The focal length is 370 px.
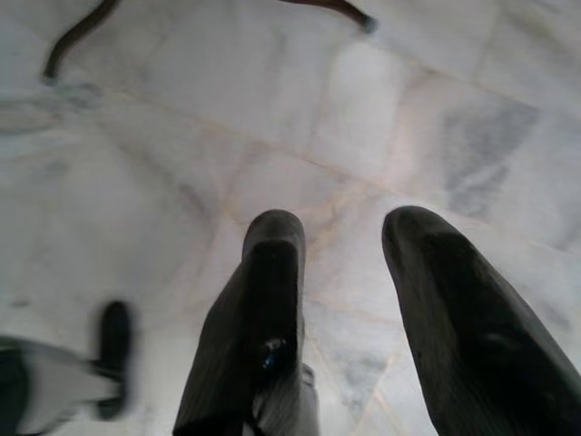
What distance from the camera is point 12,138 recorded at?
2.424 feet

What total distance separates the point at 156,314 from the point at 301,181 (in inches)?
13.61

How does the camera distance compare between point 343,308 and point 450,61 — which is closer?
point 343,308

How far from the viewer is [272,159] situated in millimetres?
665

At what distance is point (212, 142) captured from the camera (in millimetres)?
675

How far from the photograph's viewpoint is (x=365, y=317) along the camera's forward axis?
635 mm

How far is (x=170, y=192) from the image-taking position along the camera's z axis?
0.660 meters

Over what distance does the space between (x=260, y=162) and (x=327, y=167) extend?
120 millimetres

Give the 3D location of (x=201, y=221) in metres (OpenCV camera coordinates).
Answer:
(-0.161, 0.008, 0.652)

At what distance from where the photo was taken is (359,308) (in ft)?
2.088

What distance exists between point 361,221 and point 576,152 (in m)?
0.453

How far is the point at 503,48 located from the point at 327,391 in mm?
777

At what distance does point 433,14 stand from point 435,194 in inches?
15.82

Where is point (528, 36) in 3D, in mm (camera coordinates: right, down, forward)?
(514, -391, 788)

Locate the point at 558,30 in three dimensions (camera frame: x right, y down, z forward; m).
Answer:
(0.584, -0.408, 0.796)

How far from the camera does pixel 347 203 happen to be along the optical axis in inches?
25.89

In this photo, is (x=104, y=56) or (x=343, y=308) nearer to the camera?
(x=343, y=308)

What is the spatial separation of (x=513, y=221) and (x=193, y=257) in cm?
58.2

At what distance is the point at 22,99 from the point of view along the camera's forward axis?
75.5cm

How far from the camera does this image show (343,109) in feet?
2.223
